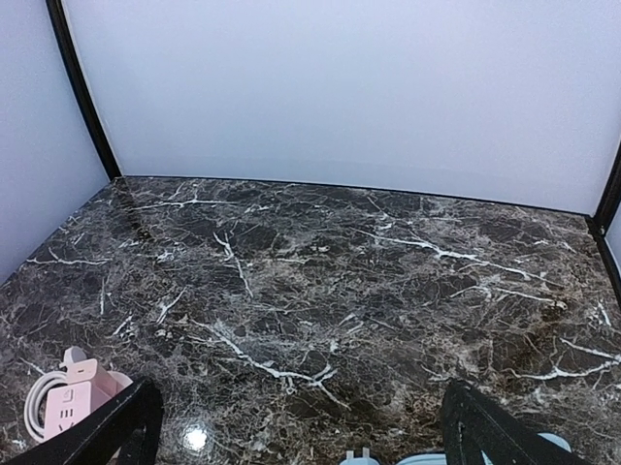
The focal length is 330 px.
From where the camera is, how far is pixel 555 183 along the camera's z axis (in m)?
0.473

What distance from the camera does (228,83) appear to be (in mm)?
583

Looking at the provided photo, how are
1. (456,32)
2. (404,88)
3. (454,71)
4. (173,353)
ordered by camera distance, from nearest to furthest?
(173,353) → (456,32) → (454,71) → (404,88)

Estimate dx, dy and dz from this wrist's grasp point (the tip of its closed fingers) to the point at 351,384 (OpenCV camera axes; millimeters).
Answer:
(51, 104, 224)

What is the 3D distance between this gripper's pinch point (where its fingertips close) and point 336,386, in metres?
0.252

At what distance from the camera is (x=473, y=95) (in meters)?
0.448

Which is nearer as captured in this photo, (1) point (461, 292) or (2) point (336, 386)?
(2) point (336, 386)

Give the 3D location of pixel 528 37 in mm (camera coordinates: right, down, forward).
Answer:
(338, -293, 357)

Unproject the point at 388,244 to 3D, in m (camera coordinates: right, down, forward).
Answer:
(0.126, 0.016, 0.474)

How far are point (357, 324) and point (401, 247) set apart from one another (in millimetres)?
146

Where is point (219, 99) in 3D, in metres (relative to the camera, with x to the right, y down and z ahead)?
(-0.163, -0.266, 0.611)

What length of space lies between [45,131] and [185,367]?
71.1cm

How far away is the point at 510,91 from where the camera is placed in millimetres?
420

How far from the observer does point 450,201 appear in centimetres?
53.7

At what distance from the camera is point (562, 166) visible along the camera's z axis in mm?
450

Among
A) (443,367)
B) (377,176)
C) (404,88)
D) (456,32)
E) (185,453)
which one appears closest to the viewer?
(185,453)

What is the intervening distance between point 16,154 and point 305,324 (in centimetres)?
76.1

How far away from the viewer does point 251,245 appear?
0.515 meters

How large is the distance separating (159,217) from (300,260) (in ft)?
1.054

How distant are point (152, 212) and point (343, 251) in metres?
0.407

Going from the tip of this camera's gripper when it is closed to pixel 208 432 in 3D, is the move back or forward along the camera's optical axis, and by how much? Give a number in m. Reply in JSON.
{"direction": "forward", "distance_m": 0.196}

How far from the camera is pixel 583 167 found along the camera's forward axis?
1.419ft

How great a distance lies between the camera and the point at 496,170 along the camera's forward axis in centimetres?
50.6

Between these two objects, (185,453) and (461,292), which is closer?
(185,453)

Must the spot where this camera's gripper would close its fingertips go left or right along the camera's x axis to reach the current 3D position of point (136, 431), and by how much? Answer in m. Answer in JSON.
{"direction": "left", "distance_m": 0.049}

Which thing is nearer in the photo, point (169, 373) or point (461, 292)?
point (169, 373)

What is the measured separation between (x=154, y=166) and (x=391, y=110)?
23.61 inches
